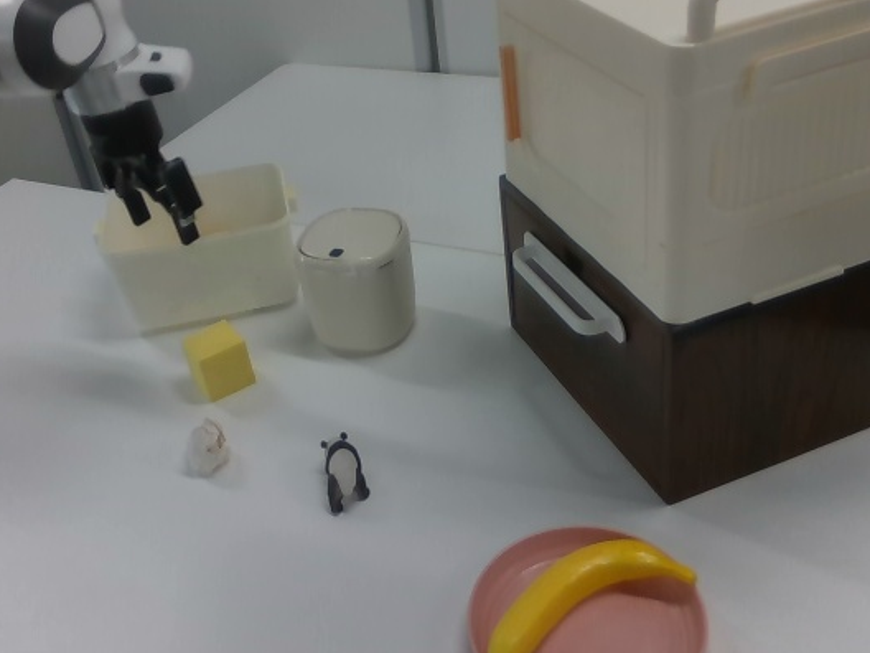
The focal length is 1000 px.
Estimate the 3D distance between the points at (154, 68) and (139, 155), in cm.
10.2
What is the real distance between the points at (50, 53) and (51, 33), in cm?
1.7
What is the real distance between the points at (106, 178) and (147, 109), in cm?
13.7
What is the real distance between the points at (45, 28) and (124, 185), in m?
0.26
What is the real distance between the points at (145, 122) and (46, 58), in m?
0.17
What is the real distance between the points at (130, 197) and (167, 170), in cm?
12.9
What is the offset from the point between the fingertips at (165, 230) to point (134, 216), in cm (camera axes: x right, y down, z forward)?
-4.0, -1.6, 1.5
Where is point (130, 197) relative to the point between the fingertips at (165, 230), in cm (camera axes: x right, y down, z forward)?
-4.1, -3.8, 0.5
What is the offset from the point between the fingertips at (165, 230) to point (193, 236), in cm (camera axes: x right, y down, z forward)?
4.0, 1.0, -3.8
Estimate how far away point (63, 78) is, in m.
0.91
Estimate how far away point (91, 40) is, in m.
0.92
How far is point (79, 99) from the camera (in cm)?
100.1
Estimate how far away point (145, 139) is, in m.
1.04
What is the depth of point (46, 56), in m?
0.88
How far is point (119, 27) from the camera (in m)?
0.99
